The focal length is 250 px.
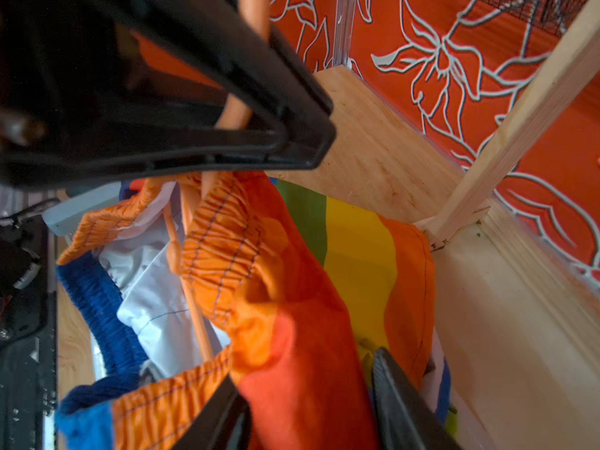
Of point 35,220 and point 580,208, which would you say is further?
point 35,220

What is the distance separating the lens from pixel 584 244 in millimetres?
386

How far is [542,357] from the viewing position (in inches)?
12.43

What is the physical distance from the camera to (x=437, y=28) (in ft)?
1.567

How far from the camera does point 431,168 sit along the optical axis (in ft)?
1.658

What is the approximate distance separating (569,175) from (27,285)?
0.840 meters

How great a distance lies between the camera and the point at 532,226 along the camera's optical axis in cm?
44.7

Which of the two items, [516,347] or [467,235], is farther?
[467,235]

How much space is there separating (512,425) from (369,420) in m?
0.342

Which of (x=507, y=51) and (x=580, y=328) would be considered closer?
(x=580, y=328)

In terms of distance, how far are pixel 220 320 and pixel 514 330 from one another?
425 mm

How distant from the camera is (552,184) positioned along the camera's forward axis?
39.7 centimetres

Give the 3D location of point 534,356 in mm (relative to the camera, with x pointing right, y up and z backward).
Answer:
(311, -162, -318)

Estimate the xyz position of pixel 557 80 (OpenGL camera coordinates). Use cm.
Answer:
(19.3, 10.1, -17.4)

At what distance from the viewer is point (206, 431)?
59mm

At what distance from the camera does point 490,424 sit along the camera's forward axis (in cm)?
28.5

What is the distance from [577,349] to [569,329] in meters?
0.024

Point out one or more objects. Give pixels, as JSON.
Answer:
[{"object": "thin orange hanger", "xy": [192, 296]}]
